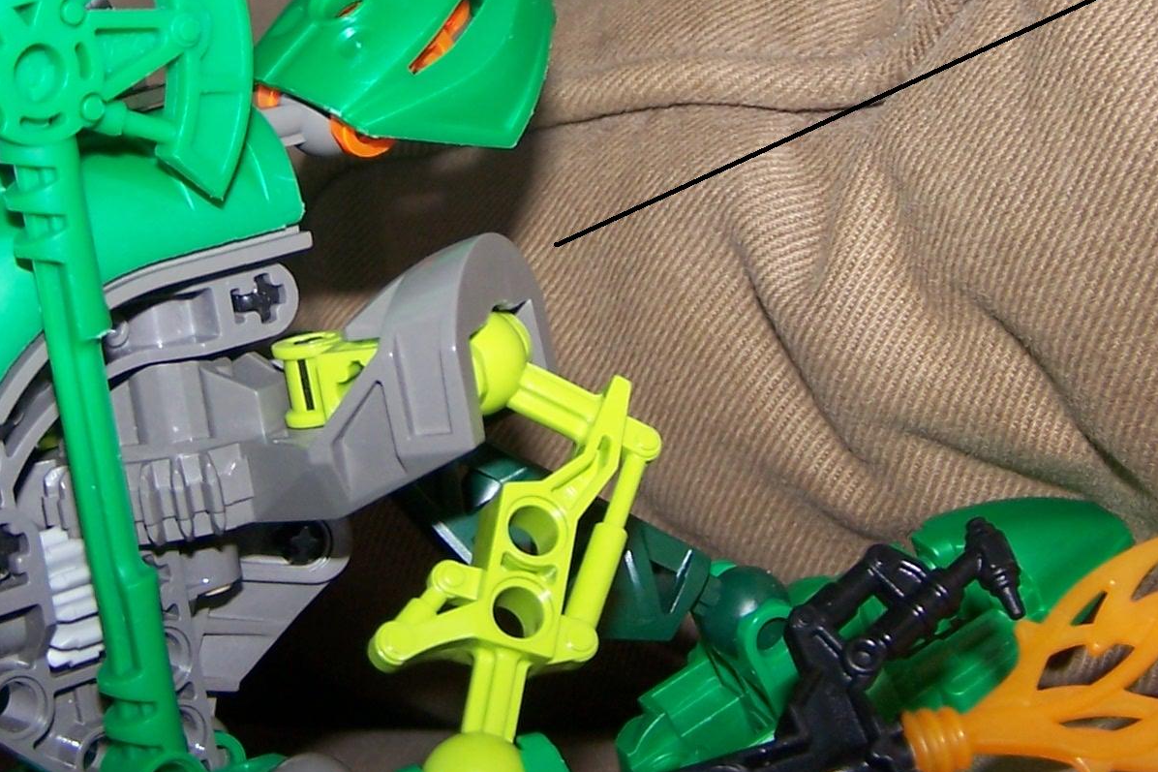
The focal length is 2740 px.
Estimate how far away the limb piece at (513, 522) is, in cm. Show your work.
Opposite edges: (579, 388), (461, 733)
Actual span: about 3.5 cm
Span in pixels = sqrt((579 - 461)^2 + (733 - 388)^2) = 365 px
Distance from the camera = focal length * actual span / span in pixels = 2740 * 3.5 / 365 = 26.3 cm
